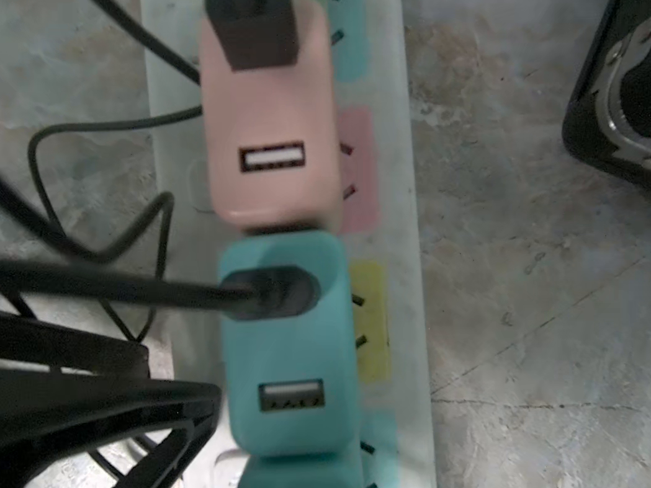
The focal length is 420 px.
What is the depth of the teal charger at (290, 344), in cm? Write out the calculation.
True size ≈ 2.5 cm
Edge pixels: (222, 350), (353, 340)
Apparent size = √((353 − 222)² + (350 − 340)²) = 131 px
Distance from the camera = focal length × true size / apparent size = 420 × 2.5 / 131 = 8.0 cm
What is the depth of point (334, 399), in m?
0.079
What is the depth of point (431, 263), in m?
0.153
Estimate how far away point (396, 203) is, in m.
0.124
